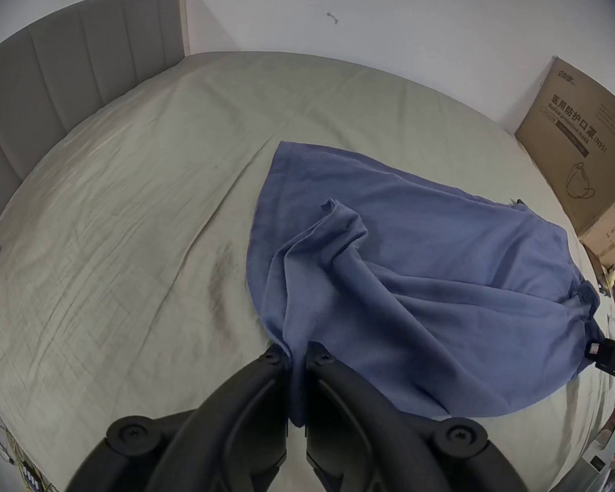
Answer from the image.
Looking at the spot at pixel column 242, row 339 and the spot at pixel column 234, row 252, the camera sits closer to the spot at pixel column 242, row 339.
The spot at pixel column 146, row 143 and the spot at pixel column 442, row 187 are 43.8 centimetres apart.
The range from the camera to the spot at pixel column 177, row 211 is 20.7 centimetres.
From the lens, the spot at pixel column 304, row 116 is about 33.3 centimetres away.
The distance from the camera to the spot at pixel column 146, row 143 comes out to 26.5 centimetres.
